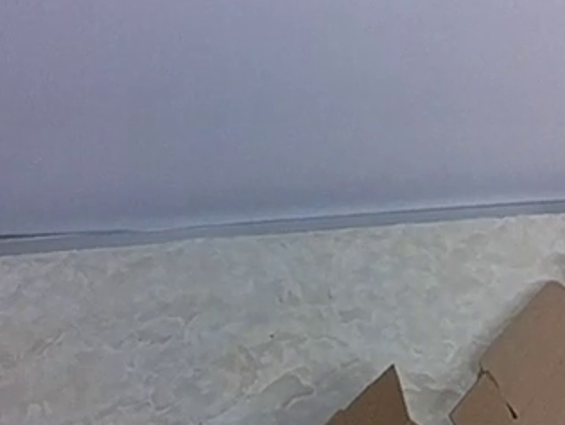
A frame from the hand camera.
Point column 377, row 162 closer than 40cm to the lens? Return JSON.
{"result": false}
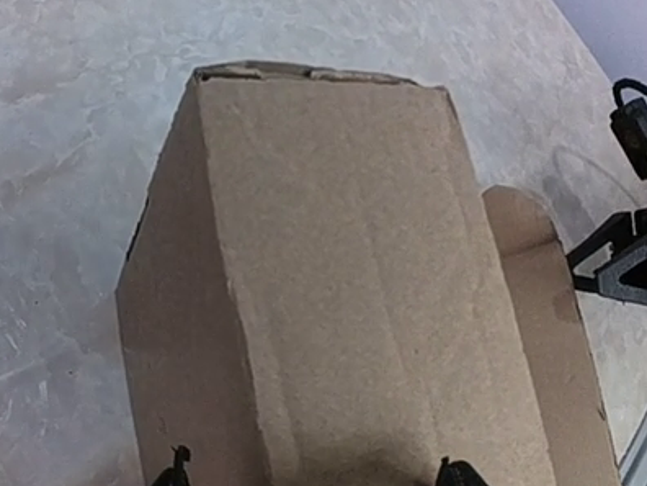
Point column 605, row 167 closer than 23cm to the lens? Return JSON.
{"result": false}
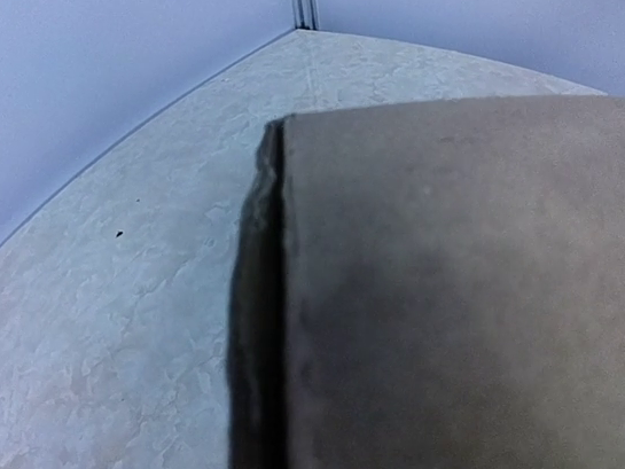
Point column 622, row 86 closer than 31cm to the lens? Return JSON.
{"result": false}
